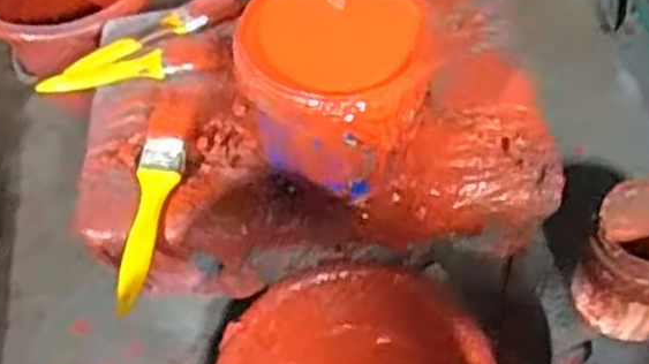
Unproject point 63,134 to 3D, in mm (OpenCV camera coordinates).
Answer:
(-301, -55, 1008)

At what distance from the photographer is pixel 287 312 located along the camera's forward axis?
76.3cm

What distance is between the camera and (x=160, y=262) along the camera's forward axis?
728mm

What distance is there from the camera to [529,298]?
819 mm

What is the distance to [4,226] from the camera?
2.996 ft

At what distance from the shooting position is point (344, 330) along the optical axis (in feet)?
2.546

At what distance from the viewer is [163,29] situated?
2.648ft

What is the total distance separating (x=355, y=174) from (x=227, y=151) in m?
0.128

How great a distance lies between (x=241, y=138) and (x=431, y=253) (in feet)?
0.748

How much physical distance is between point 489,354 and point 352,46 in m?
0.264

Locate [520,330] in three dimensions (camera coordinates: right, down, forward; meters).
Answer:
(0.183, 0.138, 0.816)

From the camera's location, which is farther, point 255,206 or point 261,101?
point 255,206

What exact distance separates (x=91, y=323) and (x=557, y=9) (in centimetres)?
65.0

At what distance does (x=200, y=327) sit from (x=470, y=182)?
0.970 ft

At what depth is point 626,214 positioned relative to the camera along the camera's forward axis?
775 mm

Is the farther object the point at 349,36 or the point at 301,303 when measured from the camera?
the point at 301,303

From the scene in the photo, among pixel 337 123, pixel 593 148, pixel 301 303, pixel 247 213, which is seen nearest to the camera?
pixel 337 123

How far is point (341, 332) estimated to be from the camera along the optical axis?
0.775 meters

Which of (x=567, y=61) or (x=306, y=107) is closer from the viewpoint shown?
(x=306, y=107)

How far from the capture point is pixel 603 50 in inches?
40.23

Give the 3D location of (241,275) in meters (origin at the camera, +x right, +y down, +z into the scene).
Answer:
(-0.071, 0.080, 0.746)

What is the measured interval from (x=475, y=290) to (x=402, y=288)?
80 mm

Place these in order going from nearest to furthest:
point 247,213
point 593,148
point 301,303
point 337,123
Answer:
point 337,123 < point 247,213 < point 301,303 < point 593,148
